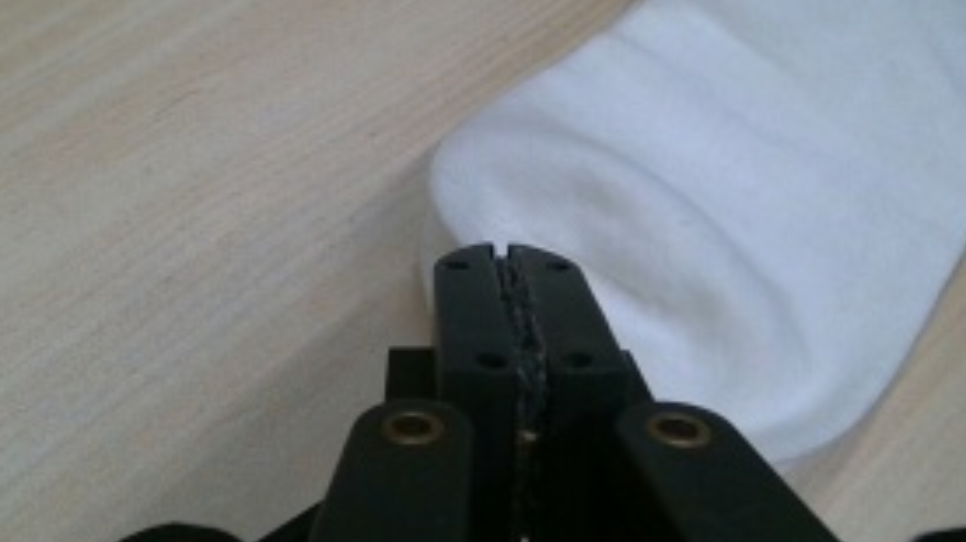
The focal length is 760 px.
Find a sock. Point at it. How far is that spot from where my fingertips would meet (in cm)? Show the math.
Where the fingertips would meet: pixel (502, 323), depth ≈ 11.4 cm
Sock: pixel (761, 152), depth ≈ 15.1 cm
Ahead = object depth - fingertip depth = 15.1 - 11.4 = 3.7 cm
Right of the fingertips ≈ 5.5 cm
Down from the fingertips ≈ -3.2 cm
Distance = √(ahead² + right² + down²) = √(3.7² + 5.5² + (-3.2)²) = 7.4 cm
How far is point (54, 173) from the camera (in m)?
0.130
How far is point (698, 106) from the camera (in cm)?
15.3
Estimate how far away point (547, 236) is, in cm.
11.7
